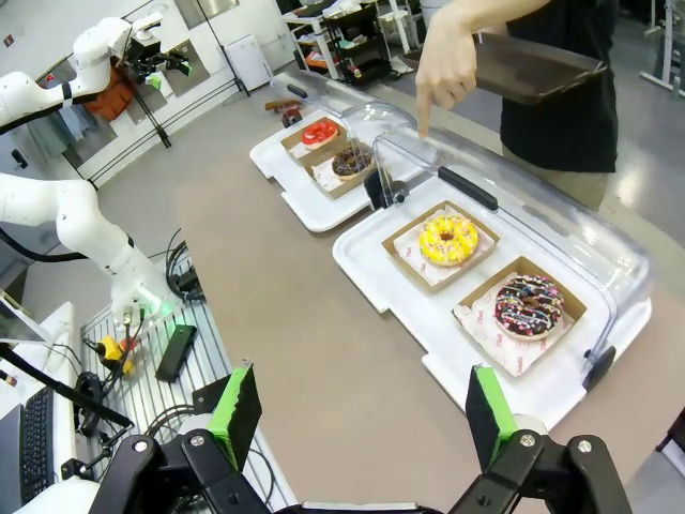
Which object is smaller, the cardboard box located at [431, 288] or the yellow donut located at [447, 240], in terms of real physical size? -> the yellow donut
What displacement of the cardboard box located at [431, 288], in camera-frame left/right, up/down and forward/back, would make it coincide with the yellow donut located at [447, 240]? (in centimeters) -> right by 4 cm / up by 7 cm / forward by 5 cm
